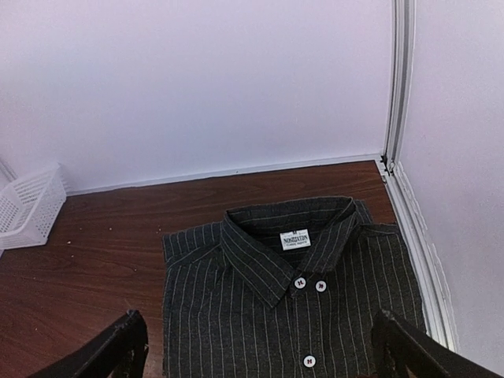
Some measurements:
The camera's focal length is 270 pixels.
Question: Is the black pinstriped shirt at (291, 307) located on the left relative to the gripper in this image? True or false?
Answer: False.

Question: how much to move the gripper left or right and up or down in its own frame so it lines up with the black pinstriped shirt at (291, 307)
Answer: Right 3.3 cm, down 12.0 cm.

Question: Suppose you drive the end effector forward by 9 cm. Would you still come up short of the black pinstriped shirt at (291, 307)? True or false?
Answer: True.

